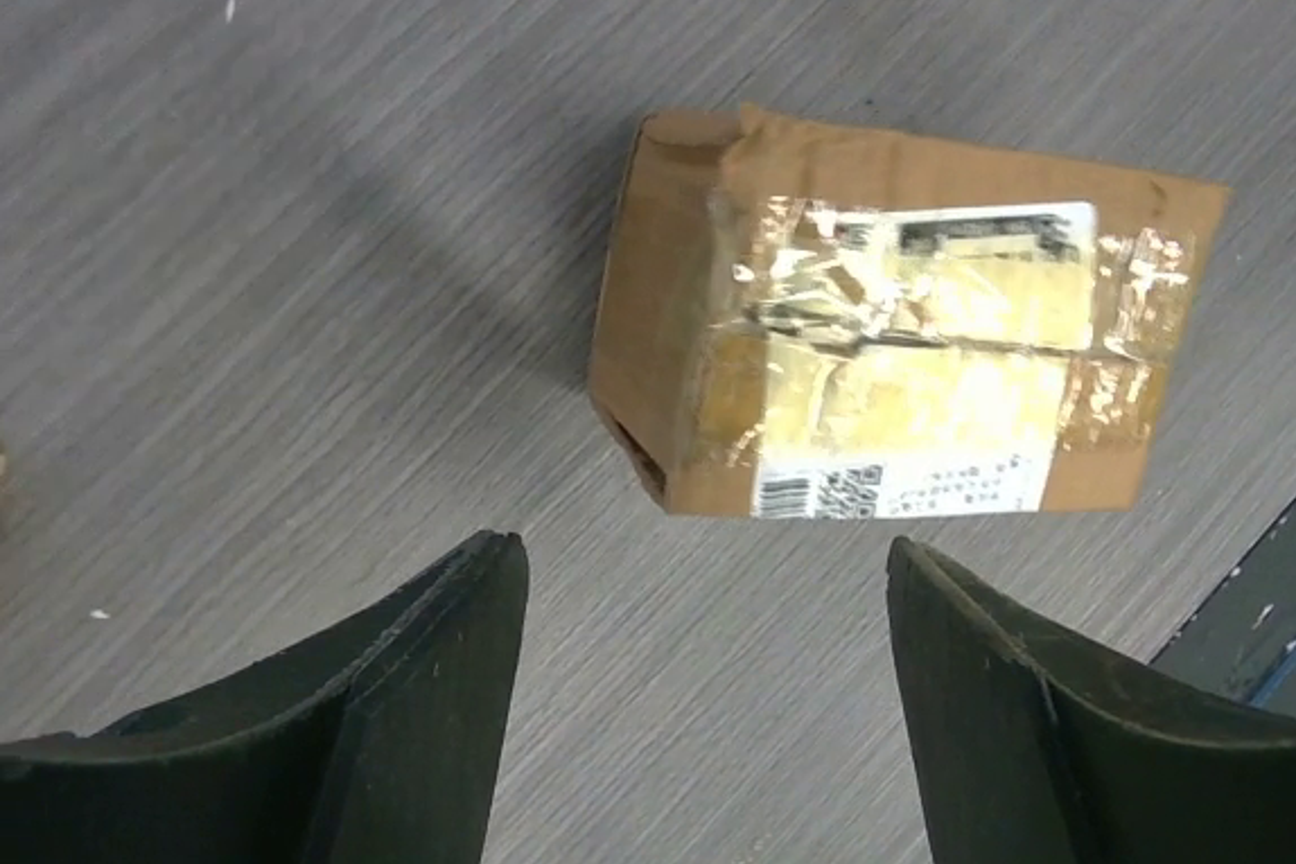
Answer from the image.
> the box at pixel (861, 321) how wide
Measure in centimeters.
roughly 7.6 cm
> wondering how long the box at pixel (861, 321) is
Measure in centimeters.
Approximately 14.0 cm.
